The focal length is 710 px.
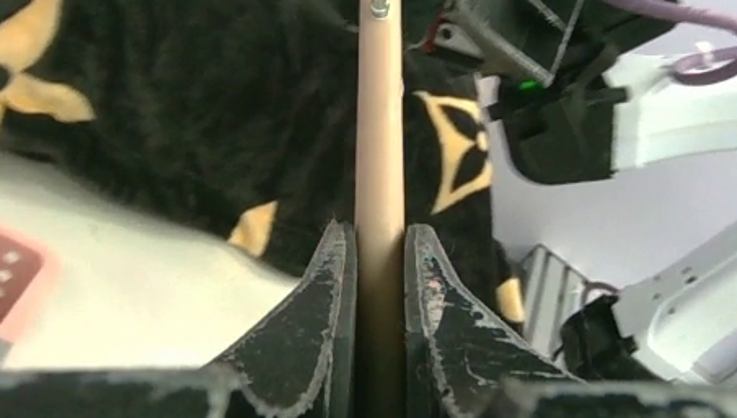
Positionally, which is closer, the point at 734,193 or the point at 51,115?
the point at 51,115

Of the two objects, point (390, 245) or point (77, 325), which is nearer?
point (390, 245)

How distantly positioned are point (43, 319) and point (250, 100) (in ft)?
0.681

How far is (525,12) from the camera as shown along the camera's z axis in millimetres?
267

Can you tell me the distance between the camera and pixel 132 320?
504mm

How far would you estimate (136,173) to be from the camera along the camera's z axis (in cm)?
54.3

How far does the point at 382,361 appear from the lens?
0.319ft

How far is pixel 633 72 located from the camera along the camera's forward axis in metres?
0.402

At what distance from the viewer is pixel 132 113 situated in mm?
515

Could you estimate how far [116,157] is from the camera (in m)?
0.534

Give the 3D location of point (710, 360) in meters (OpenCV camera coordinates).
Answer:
(0.433, 0.190, 0.891)

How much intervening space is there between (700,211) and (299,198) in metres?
0.508

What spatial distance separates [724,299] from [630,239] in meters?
0.368

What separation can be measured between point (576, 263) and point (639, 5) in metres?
0.590

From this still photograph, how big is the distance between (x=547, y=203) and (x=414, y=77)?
14.04 inches

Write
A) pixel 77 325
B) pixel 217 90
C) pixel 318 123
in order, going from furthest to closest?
pixel 318 123
pixel 217 90
pixel 77 325

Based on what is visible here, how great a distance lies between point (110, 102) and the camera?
509 mm

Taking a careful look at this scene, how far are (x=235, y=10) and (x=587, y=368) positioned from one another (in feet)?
1.266

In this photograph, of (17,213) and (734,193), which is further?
(734,193)

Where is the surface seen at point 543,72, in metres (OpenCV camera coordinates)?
(0.069, -0.054, 0.273)

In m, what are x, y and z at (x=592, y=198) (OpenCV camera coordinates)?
(0.275, -0.014, 0.855)

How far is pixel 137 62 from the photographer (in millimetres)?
498

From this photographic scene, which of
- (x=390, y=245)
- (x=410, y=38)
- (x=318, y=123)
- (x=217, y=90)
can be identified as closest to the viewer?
(x=390, y=245)
